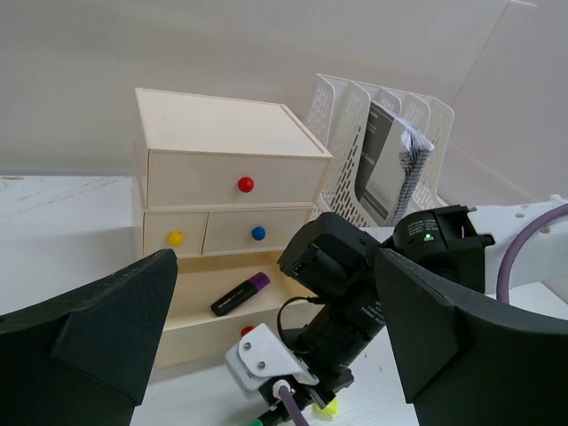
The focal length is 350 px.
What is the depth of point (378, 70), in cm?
82.0
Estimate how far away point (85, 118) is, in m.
0.636
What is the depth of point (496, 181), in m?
0.893
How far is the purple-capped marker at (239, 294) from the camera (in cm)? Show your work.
Actual span ≈ 10.4 cm
Endpoints: (214, 313), (267, 275)
Span in pixels = √((267 - 214)² + (313 - 275)²) = 65 px
Distance from the camera = focal length · actual span / span in pixels = 350 · 10.4 / 65 = 56.0 cm
